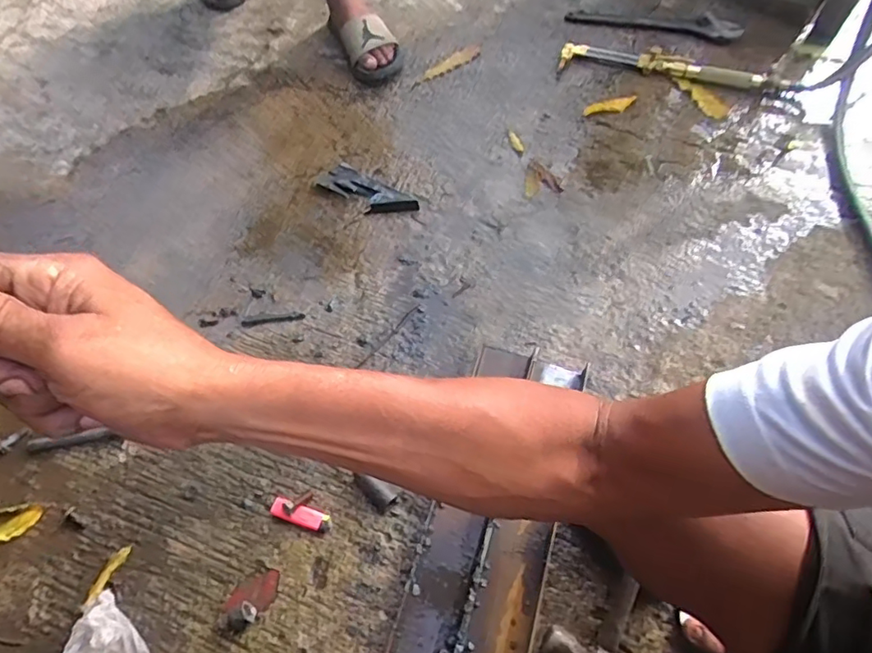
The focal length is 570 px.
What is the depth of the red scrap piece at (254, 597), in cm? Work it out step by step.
Edges: (277, 570), (222, 628)
True size ≈ 9.6 cm
Apparent size = sqrt((277 - 222)^2 + (628 - 570)^2) = 80 px
Depth = focal length * true size / apparent size = 570 * 9.6 / 80 = 68.4 cm
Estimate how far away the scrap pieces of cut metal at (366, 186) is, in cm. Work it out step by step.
Edges: (323, 172), (408, 211)
True size ≈ 16.8 cm
Apparent size = sqrt((408 - 323)^2 + (211 - 172)^2) = 94 px
Depth = focal length * true size / apparent size = 570 * 16.8 / 94 = 101.9 cm
